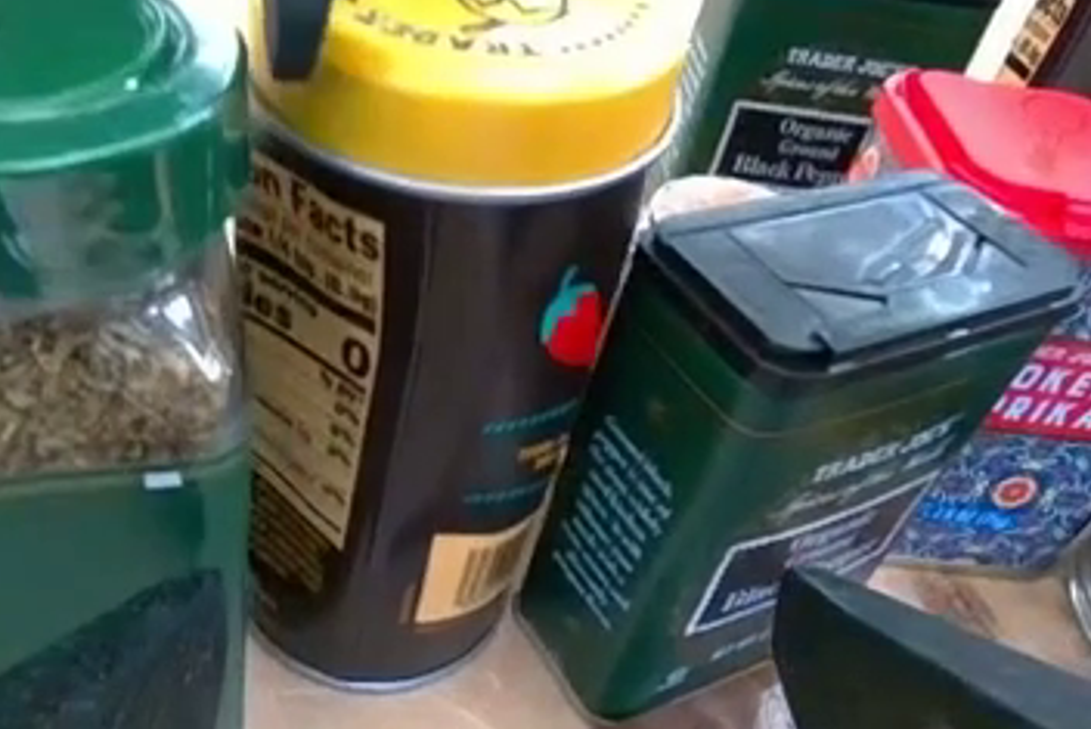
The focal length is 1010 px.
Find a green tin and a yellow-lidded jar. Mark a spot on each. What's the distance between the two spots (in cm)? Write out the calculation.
Green tin: at (795, 395), depth ~ 11.6 cm
Yellow-lidded jar: at (454, 206), depth ~ 9.8 cm
Difference across the image ~ 4.4 cm
Depth difference = 11.6 - 9.8 = 1.8 cm
Total distance = sqrt(difference across the image**2 + depth difference**2) = sqrt(4.4**2 + 1.8**2) = 4.8 cm
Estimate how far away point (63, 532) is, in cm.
10.0
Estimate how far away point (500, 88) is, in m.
0.091
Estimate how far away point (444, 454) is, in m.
0.123
